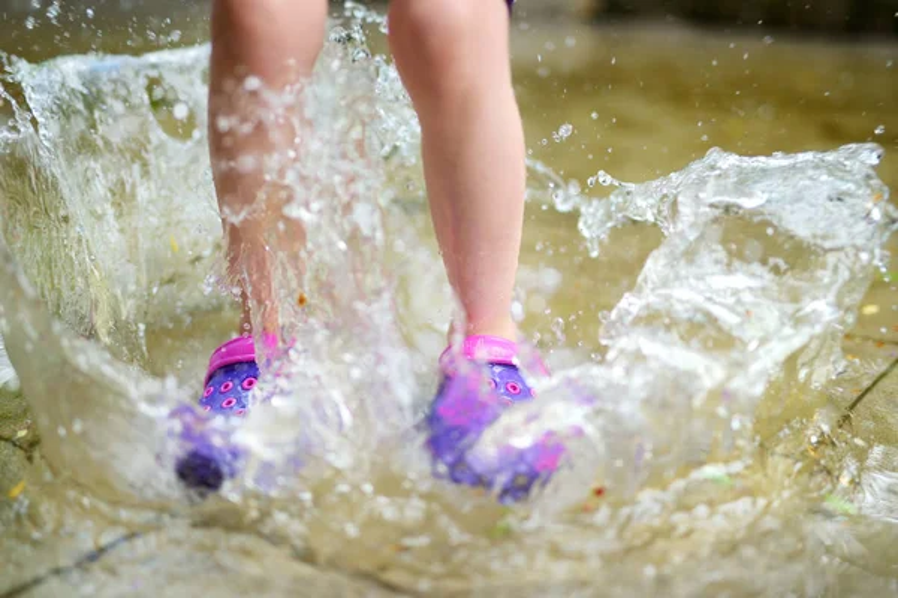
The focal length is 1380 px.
d(the pink sandal strap at <488, 352>, the purple rubber sandal at <481, 411>): 5 inches
nearer to lens (the spot at pixel <361, 196> / the spot at pixel <166, 313>): The spot at pixel <361, 196>
dist the spot at pixel <333, 186> to the spot at pixel <166, 313>: 16 inches
